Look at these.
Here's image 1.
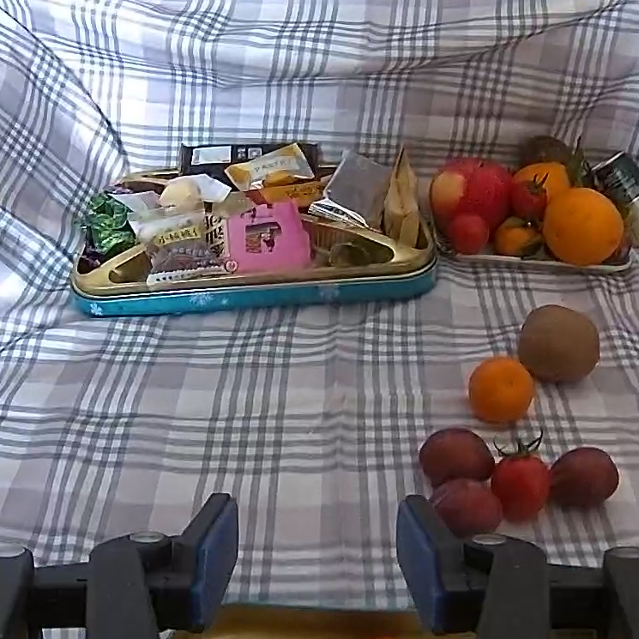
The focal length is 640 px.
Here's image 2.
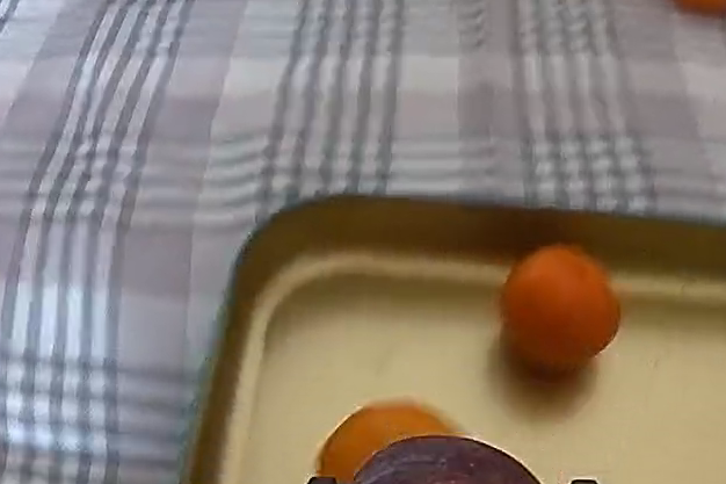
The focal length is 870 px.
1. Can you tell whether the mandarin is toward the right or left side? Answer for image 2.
Right.
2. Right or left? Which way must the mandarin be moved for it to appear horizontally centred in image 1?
Left.
